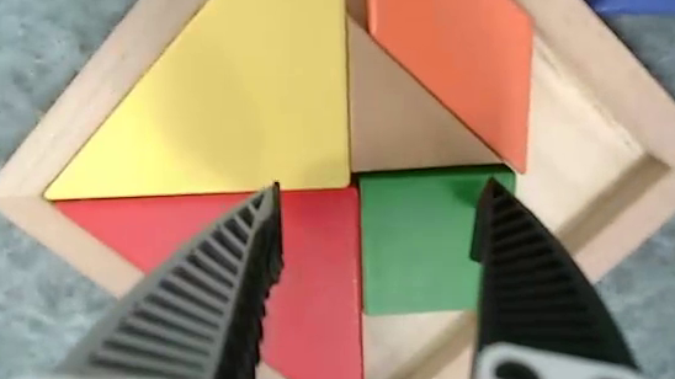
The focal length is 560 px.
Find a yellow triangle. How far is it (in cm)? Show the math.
Location: (238, 110)
Edges: (188, 23), (348, 159)
Apparent size = √((348 - 188)² + (159 - 23)²) = 210 px
Physical size ≈ 4.2 cm
Distance from the camera = focal length · physical size / apparent size = 560 · 4.2 / 210 = 11.2 cm
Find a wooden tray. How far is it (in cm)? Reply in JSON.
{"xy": [618, 159], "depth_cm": 12.3}
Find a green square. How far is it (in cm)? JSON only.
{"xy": [415, 212], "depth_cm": 12.0}
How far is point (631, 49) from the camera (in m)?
0.116
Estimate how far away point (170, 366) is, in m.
0.077
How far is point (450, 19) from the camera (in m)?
0.108
